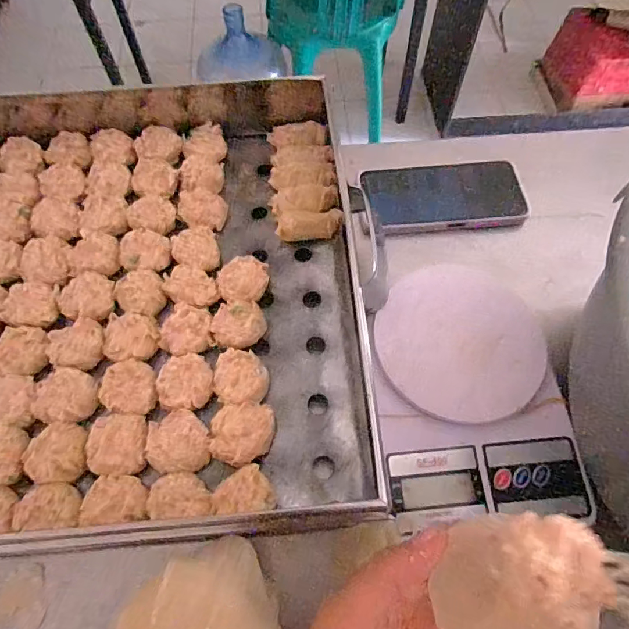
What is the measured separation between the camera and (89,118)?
1.523 feet

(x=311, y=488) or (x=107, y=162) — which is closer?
(x=311, y=488)

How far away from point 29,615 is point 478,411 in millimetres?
348

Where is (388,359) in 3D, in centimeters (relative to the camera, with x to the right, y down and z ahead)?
(5.8, 3.6, 35.1)

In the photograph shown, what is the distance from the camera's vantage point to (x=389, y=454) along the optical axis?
0.329 metres

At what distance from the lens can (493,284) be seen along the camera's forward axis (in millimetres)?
393

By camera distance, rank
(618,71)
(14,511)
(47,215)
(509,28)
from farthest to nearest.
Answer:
(509,28) > (618,71) > (47,215) > (14,511)

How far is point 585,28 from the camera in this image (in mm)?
1469

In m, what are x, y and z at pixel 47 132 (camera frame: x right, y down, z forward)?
(-0.279, -0.190, 0.464)

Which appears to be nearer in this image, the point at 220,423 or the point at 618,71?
the point at 220,423

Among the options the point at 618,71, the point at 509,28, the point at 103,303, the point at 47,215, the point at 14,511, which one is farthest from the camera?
the point at 509,28

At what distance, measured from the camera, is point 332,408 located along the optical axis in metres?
0.349

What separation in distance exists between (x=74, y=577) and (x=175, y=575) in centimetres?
11.6

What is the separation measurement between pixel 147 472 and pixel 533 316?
324 millimetres

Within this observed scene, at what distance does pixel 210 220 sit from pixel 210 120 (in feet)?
0.408

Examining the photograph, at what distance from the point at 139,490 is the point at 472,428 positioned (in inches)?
9.63

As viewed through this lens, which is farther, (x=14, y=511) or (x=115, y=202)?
(x=115, y=202)

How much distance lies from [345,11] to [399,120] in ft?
1.825

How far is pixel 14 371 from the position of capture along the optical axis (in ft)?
1.131

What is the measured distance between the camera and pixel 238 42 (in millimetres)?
1216

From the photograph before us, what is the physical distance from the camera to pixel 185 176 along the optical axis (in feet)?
1.433

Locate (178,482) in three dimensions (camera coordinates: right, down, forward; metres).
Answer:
(-0.094, 0.116, 0.307)

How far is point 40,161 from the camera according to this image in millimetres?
452
